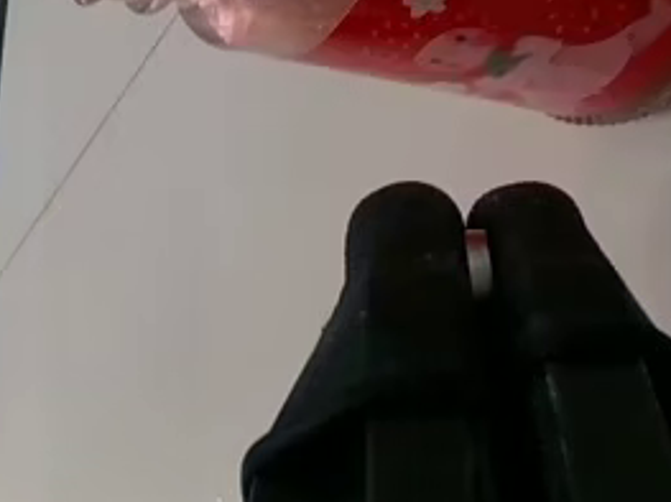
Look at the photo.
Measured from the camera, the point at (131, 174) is 36.6 centimetres away.
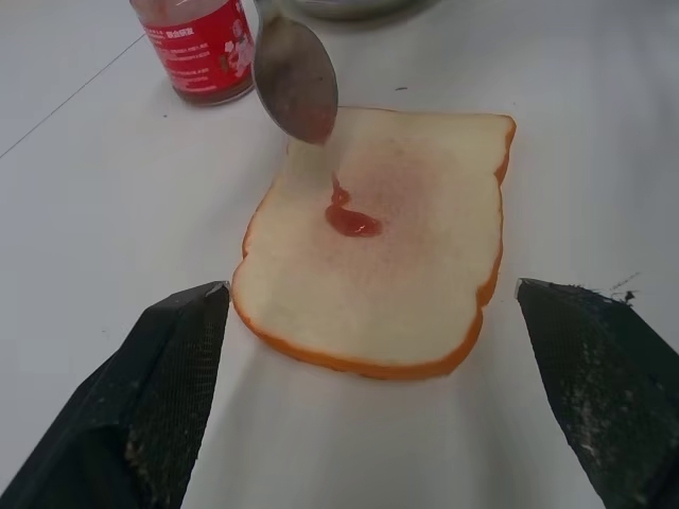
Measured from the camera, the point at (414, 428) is 13.1 centimetres away.
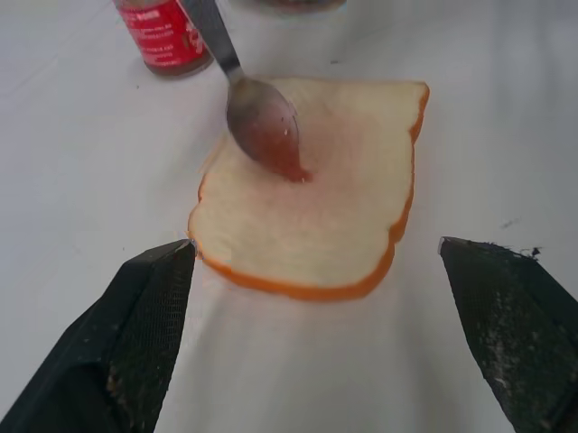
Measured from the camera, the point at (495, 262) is 7.7 centimetres away.
